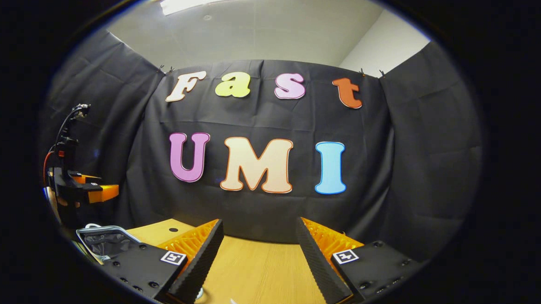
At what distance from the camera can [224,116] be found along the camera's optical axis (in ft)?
2.86

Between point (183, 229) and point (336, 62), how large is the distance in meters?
3.69

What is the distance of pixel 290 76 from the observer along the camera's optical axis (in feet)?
3.21

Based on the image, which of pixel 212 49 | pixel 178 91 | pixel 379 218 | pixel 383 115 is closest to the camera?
pixel 379 218

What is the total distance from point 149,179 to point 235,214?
68.1 cm

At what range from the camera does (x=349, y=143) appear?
2.675ft

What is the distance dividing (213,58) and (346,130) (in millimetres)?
3327

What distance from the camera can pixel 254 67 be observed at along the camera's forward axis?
1023mm

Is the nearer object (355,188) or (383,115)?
(355,188)

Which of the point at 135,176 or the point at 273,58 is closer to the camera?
the point at 135,176

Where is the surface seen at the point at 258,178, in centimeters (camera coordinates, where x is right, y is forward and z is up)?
(-6.3, 75.9, -15.8)

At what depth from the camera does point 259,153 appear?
0.79 metres

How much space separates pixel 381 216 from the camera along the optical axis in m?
0.72

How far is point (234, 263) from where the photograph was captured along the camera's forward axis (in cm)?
45.7

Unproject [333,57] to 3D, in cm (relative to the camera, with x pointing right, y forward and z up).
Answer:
(131.0, 222.1, 217.1)

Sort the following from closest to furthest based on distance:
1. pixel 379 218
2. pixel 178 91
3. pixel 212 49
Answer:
pixel 379 218
pixel 178 91
pixel 212 49

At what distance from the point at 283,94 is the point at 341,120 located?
424 millimetres

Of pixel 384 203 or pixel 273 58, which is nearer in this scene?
pixel 384 203

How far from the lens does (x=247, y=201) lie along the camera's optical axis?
2.420ft

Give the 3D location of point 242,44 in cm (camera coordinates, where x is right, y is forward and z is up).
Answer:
(-50.8, 217.0, 241.6)

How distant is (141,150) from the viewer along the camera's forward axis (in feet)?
2.70

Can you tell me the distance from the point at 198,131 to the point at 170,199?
53.6 centimetres

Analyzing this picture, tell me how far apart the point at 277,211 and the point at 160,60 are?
14.489 ft
